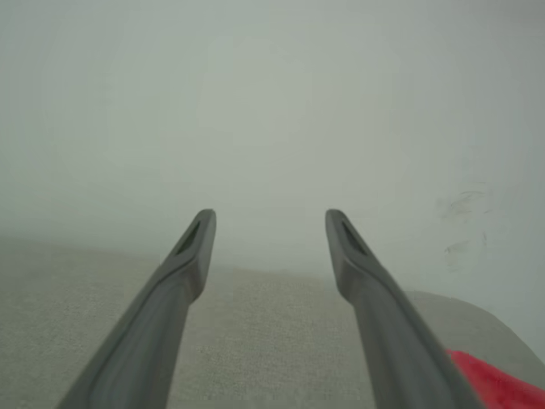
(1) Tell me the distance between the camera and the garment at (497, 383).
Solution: 25.3 cm
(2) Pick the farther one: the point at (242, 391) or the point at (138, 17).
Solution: the point at (138, 17)
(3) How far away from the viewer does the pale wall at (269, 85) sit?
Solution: 51.8 cm
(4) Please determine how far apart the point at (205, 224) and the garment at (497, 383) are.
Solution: 32.4 cm
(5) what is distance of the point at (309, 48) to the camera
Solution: 49.4 cm
